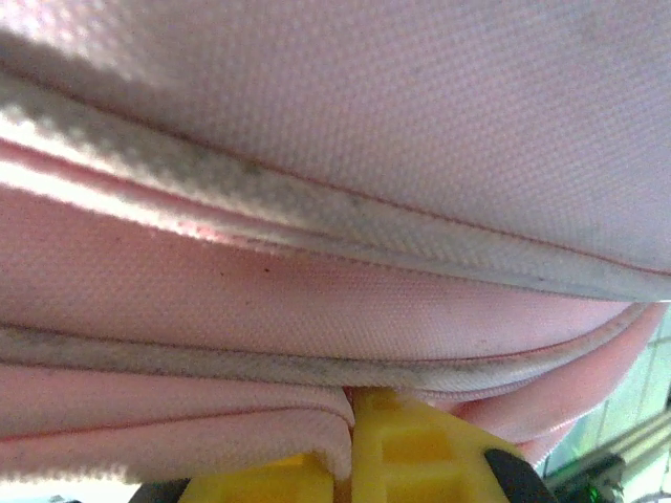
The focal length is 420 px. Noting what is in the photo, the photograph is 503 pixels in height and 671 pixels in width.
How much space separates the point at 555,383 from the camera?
0.11 meters

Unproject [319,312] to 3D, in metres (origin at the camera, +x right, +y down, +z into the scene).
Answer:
(-0.002, 0.010, 0.071)

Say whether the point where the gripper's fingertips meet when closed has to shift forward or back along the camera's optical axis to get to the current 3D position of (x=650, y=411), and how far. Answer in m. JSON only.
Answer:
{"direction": "forward", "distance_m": 0.396}

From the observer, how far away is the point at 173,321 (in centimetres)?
6.2

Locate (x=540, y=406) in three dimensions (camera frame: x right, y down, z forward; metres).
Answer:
(0.056, 0.042, 0.112)

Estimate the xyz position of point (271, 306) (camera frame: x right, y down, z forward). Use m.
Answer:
(-0.010, 0.008, 0.067)

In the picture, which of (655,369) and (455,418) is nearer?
(455,418)

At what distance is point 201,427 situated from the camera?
0.191ft

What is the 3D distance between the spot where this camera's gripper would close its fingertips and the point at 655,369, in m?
0.53

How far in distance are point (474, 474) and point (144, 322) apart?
53mm

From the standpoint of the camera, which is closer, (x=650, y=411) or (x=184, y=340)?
(x=184, y=340)

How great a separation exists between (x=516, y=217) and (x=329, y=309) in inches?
1.43

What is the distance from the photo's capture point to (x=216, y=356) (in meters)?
0.07

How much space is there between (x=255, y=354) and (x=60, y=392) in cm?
2.7

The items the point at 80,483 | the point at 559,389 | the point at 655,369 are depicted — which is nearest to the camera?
the point at 80,483

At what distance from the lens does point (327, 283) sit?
7.0 centimetres

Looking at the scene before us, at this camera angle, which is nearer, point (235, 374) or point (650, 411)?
point (235, 374)

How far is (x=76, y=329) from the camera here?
5.8cm

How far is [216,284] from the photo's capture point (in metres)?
0.06

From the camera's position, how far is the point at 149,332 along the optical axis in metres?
0.06

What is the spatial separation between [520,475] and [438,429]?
1.6cm

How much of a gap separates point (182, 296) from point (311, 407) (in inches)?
1.04

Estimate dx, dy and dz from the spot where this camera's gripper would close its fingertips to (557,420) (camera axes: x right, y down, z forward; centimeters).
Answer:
(6.0, 1.2, 2.0)

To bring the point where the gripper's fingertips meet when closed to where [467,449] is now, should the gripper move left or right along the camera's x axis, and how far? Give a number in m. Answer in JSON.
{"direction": "right", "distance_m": 0.020}

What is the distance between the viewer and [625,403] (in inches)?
17.14

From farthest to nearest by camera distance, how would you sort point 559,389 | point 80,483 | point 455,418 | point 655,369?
point 655,369, point 559,389, point 455,418, point 80,483
